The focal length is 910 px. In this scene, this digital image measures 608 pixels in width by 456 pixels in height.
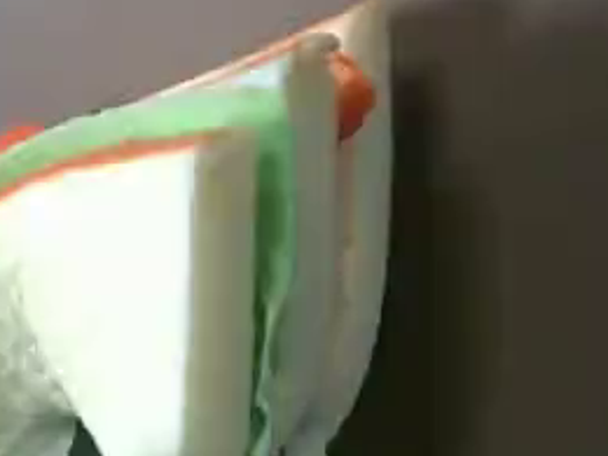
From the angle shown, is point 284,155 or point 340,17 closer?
point 284,155

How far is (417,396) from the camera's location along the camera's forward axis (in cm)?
17.8

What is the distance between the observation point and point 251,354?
0.379ft

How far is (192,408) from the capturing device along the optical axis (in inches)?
4.46

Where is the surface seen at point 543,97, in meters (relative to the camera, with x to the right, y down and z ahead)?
(0.036, -0.020, 0.137)

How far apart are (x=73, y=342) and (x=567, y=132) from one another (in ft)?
0.26

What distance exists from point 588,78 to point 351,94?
0.117 feet

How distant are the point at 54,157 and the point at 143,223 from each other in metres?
0.02

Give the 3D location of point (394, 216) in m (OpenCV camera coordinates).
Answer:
(0.015, -0.002, 0.160)

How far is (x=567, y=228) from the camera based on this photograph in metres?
0.15

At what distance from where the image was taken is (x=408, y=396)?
0.588ft

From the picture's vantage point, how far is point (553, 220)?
14.7 cm

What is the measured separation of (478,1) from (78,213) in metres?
0.07

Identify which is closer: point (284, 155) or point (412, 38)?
point (284, 155)

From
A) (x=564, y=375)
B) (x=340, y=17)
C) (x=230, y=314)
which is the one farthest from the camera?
(x=564, y=375)

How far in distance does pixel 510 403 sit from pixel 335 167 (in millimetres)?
70

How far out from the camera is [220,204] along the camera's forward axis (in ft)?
0.34

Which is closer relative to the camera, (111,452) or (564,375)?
(111,452)

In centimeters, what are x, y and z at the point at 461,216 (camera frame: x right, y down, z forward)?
(2.6, -0.2, 15.4)

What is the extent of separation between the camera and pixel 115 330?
117mm

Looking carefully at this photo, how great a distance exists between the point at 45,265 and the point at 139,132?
2.3 cm

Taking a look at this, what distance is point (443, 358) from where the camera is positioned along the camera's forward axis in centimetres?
17.1

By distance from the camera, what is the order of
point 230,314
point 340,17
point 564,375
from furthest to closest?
point 564,375 > point 340,17 > point 230,314
